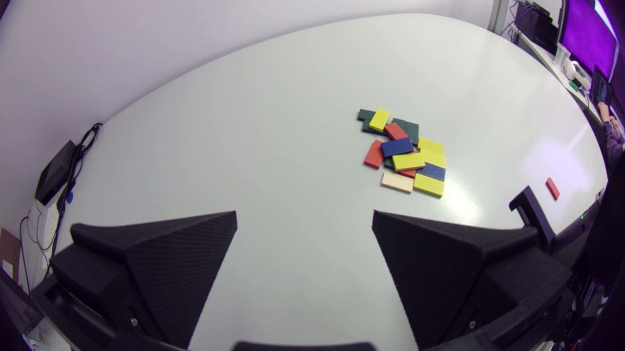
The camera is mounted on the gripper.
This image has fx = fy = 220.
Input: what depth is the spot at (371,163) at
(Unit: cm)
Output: about 27.2cm
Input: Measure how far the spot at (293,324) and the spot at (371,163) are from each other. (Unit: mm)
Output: about 211mm
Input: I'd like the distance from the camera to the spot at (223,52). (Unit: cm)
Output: about 54.7cm
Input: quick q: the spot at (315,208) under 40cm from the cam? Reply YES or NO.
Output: YES
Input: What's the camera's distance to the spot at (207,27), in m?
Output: about 0.471m
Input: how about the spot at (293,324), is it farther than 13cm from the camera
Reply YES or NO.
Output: YES
